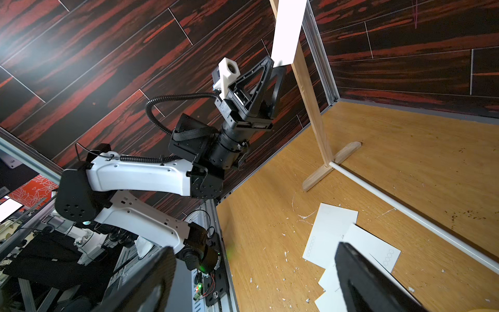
How far across, left or right, is the white rod at (440, 232) from the jaws? A rough figure will do.
34 centimeters to the right.

Given the gripper's current pointing direction, how far ahead of the fingertips is the wooden post at (300, 69)? A rough figure will do.
About 33 centimeters.

how far till the fingertips are even with the white rod at (440, 232)
A rough figure will do.
About 16 centimeters.

